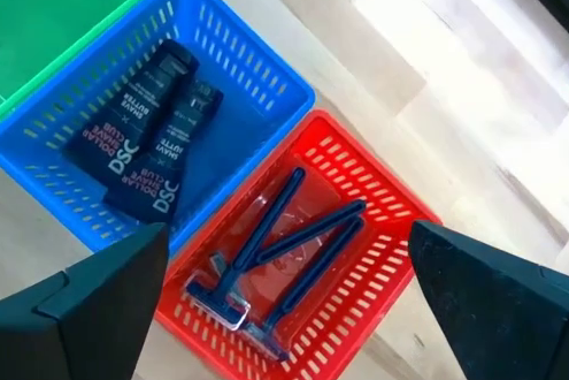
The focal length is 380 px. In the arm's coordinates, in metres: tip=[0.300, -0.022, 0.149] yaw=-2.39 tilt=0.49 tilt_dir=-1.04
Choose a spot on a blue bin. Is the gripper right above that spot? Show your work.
Blue bin: pixel (181, 13)
Where the gripper would land: (255, 233)
Gap right in the image ≈ -0.052 m
Gap up in the image ≈ 0.143 m
Image right, in the arm's axes = (cos(yaw), sin(yaw)) = (cos(-2.39), sin(-2.39)) = (-0.731, -0.683)
Image up, in the arm's axes = (-sin(yaw), cos(yaw)) = (0.683, -0.731)
Move = gap right × image right + gap up × image up = -0.052 × (-0.731, -0.683) + 0.143 × (0.683, -0.731) = (0.136, -0.069) m
New position = tip + move = (0.300, -0.022) + (0.136, -0.069) = (0.436, -0.091) m
Length of the move = √(0.136² + (-0.069)²) = 0.153 m
Lined up (within 0.02 m)? 0.153 ≥ 0.02, so no
